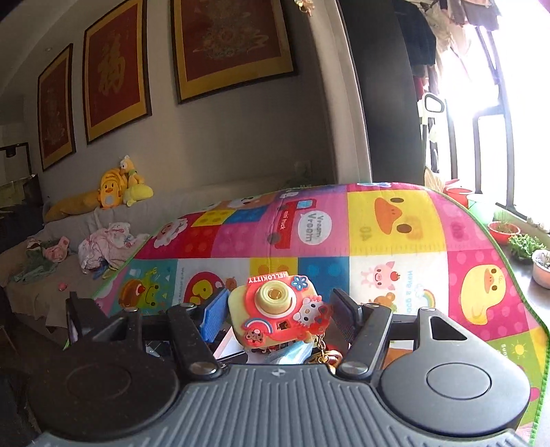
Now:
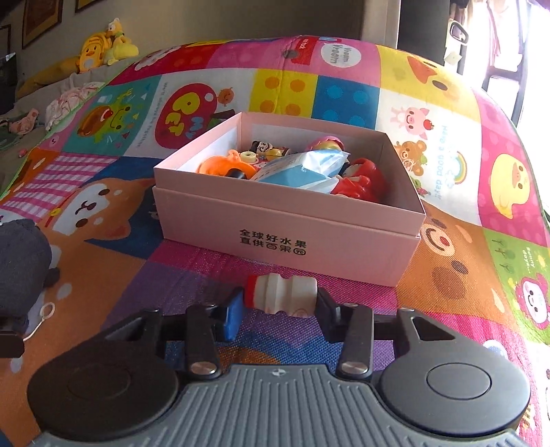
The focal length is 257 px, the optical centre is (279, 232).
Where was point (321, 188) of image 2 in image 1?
hidden
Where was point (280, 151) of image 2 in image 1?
hidden
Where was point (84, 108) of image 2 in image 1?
[119, 279]
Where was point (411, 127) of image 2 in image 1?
[379, 284]
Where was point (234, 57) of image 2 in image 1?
[231, 245]
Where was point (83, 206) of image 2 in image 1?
hidden
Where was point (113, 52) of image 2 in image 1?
[130, 193]
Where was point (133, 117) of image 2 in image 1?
[163, 296]
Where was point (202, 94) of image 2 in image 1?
[213, 282]
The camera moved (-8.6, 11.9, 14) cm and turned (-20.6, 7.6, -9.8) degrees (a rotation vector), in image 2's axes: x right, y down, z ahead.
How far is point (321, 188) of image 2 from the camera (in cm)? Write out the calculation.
Match in image 1: hidden, so can't triangulate
Depth ≈ 18.4 cm
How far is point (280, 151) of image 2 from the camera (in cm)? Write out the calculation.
Match in image 1: hidden, so can't triangulate
Depth ≈ 29.8 cm
